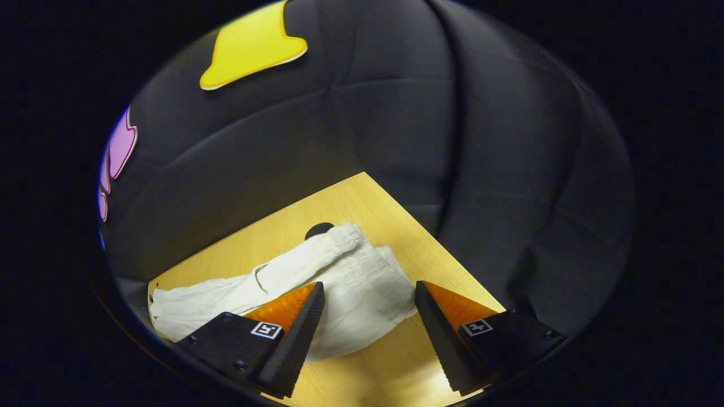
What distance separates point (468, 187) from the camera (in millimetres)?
349

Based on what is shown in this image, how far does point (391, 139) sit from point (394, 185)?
12.5 centimetres

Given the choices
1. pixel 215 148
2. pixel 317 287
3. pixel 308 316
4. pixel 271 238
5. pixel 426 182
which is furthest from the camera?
pixel 426 182

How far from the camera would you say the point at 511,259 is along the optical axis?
29.8 cm

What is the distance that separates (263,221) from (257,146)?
192 mm

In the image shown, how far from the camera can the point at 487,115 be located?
0.753 feet

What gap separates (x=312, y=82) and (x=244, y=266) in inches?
14.81

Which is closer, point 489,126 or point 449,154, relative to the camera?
point 489,126

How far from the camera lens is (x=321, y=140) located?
0.292 metres

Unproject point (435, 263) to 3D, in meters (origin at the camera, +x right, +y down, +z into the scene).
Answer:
(0.092, 0.081, 0.209)

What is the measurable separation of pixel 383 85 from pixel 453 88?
0.143 metres

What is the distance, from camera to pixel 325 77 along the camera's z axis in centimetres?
20.4

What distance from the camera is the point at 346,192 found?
14.35 inches

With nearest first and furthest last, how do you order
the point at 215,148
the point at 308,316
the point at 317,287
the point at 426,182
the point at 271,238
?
the point at 308,316, the point at 317,287, the point at 215,148, the point at 271,238, the point at 426,182

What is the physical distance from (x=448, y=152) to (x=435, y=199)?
13.9 cm

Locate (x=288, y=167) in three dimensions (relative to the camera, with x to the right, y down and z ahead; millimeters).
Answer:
(-135, -84, 300)

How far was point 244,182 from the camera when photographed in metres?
0.272

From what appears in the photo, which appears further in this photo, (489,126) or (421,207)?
(421,207)

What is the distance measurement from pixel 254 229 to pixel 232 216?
0.062 m

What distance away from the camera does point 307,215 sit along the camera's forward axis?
344 mm

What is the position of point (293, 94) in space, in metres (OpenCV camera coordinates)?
(-0.105, -0.194, 0.207)

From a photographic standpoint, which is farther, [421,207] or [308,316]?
[421,207]

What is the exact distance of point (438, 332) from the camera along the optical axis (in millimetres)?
72
